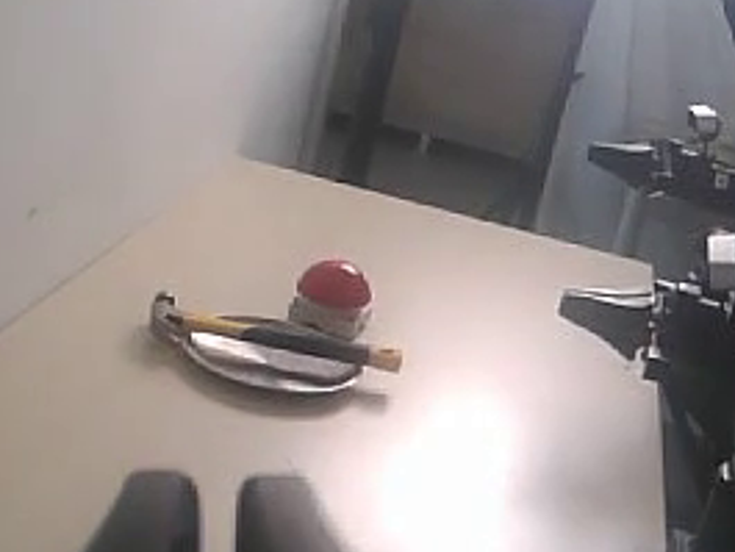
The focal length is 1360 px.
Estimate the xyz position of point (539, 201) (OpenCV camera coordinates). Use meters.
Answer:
(0.424, -0.187, 3.448)

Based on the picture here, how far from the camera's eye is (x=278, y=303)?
163.9 centimetres

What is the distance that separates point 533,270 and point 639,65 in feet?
4.98

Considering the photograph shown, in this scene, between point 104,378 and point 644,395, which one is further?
point 644,395

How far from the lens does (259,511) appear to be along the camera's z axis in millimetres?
113

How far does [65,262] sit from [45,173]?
16.0 centimetres

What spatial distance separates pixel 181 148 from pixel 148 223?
0.11 metres

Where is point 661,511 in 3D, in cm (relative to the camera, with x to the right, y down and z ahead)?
(27.9, 22.5, 134.7)

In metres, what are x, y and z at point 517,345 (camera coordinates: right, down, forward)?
(0.180, 0.084, 1.678)

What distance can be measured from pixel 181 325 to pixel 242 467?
0.27 metres

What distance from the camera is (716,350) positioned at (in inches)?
47.82

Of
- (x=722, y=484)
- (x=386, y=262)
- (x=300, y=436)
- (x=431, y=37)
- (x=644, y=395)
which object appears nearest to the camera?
(x=722, y=484)

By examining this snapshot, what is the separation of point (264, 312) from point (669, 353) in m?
0.53

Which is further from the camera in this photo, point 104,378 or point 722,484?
point 104,378

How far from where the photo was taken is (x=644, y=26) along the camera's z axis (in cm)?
332.7

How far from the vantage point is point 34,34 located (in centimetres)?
124.3

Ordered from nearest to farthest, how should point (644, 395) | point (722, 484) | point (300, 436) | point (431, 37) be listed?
point (722, 484) → point (300, 436) → point (644, 395) → point (431, 37)

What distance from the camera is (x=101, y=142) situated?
4.942ft

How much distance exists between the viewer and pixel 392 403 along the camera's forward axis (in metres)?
1.45

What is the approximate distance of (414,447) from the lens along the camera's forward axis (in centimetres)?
136.1

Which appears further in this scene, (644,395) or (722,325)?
(644,395)

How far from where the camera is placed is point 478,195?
3.41m

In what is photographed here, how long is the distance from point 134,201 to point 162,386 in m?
0.39
